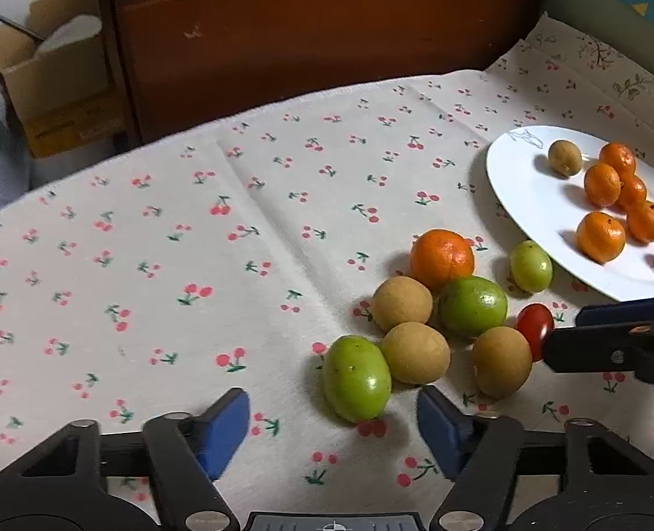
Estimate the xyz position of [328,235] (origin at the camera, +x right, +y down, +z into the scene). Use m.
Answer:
(0.001, -0.017, 0.245)

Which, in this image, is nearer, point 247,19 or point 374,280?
point 374,280

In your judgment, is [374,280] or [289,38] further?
[289,38]

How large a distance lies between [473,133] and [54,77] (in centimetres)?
44.4

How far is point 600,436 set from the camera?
7.6 cm

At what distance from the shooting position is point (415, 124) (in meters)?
0.339

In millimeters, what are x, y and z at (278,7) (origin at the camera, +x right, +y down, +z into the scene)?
(-43, -225, 328)

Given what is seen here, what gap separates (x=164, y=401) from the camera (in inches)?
6.84

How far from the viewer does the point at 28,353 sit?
18.3cm

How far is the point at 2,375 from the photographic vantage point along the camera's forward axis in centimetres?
17.2

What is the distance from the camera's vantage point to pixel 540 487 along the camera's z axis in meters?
0.144

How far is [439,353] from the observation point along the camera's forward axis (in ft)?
0.560

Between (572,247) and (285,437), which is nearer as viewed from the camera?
(285,437)

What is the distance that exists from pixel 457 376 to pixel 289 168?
0.175 m

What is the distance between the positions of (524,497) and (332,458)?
0.081 meters

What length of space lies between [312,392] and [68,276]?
0.516 feet

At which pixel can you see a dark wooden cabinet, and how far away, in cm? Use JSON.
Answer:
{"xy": [323, 25], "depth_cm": 35.6}

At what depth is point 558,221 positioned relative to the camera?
0.259 metres
